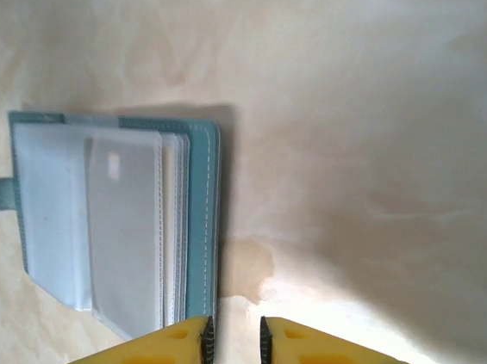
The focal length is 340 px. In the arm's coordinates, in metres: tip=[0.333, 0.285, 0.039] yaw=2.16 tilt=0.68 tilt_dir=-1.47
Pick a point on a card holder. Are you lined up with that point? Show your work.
Card holder: pixel (202, 219)
Where the gripper would land if lowered vertically: (288, 295)
Gap right in the picture ~ -0.028 m
Gap up in the picture ~ 0.026 m
Picture right, in the arm's axes = (cos(yaw), sin(yaw)) = (cos(2.16), sin(2.16)) = (-0.556, 0.831)
Picture up, in the arm's axes = (-sin(yaw), cos(yaw)) = (-0.831, -0.556)
Move = gap right * picture right + gap up * picture up = -0.028 * (-0.556, 0.831) + 0.026 * (-0.831, -0.556) = (-0.006, -0.038) m
Target = tip + move = (0.333, 0.285) + (-0.006, -0.038) = (0.327, 0.247) m
Length of the move = sqrt((-0.006)**2 + (-0.038)**2) = 0.038 m
Lined up (within 0.02 m)? 0.038 >= 0.02, so no
